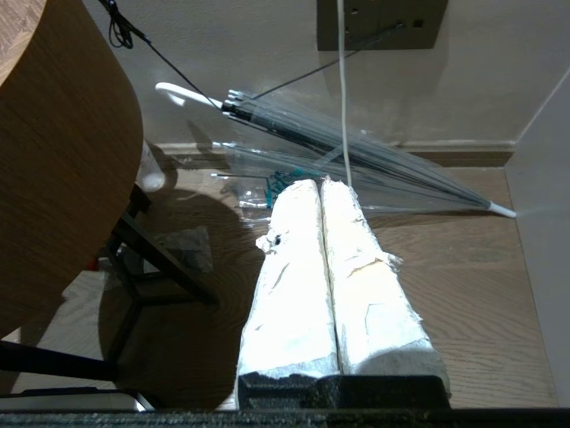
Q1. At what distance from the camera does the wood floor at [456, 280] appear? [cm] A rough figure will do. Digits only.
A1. 74

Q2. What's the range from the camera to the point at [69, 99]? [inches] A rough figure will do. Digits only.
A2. 11

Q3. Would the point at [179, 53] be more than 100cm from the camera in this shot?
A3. no

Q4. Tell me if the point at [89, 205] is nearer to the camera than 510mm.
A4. yes

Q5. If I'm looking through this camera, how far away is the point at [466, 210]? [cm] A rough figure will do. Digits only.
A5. 79

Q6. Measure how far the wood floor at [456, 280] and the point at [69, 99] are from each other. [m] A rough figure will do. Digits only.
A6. 0.71

